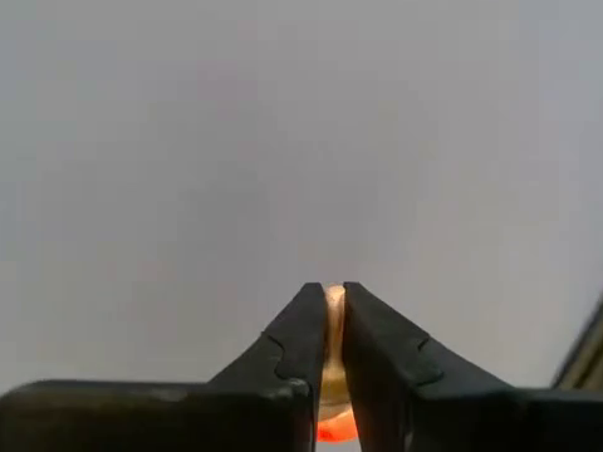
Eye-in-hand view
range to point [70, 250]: 0.121 meters.
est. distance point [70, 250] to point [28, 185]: 0.022 meters.
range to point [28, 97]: 0.107 meters.
